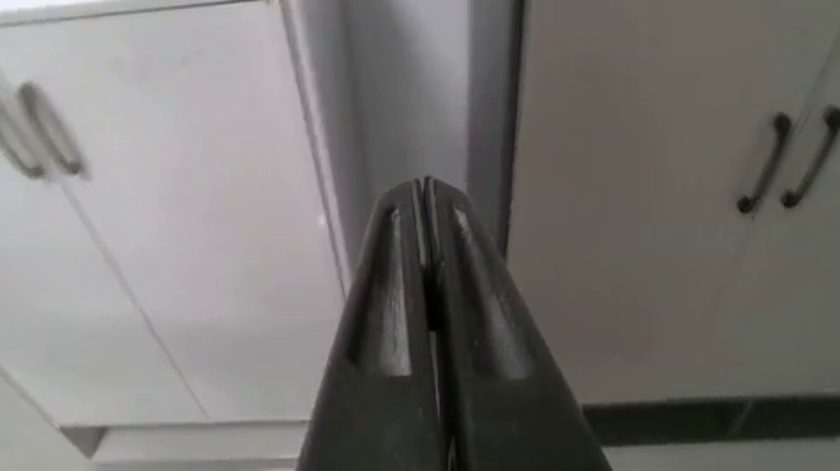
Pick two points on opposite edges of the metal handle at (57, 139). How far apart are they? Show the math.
Real size ≈ 11.5 cm
Edge pixels: (22, 87), (79, 173)
Size in pixels = √((79 − 22)² + (173 − 87)²) = 103 px
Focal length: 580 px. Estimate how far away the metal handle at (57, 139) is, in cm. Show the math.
Distance from the camera = focal length × real size ÷ size in pixels = 580 × 11.5 ÷ 103 = 64.8 cm
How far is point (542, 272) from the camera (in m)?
0.81
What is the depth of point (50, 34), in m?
0.54
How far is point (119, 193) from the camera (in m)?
0.70
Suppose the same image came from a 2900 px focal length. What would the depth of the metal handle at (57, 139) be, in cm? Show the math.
Distance from the camera = focal length × real size ÷ size in pixels = 2900 × 11.5 ÷ 103 = 323.8 cm
